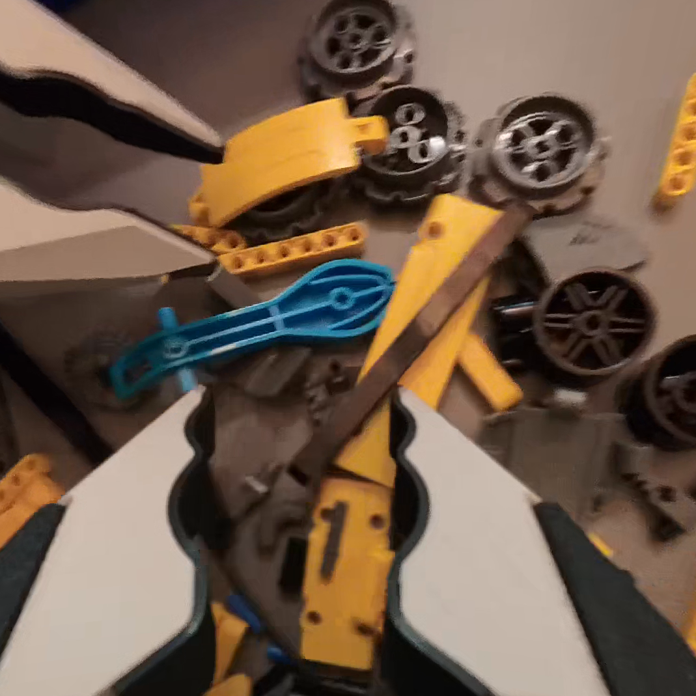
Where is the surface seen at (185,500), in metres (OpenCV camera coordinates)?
(-0.030, 0.029, 0.090)

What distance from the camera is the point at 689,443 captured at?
0.144 meters

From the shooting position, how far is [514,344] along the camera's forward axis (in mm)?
162

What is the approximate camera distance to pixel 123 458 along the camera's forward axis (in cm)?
9.9

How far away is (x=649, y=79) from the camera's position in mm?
196

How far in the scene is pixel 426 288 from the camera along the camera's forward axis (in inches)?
6.58

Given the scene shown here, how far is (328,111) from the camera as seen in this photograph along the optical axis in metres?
0.180

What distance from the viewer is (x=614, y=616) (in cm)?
7.0

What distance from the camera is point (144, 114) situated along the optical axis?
14.0 centimetres

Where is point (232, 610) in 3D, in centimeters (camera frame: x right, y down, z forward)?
(-3.8, 8.6, 15.4)

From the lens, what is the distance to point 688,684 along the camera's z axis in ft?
0.200
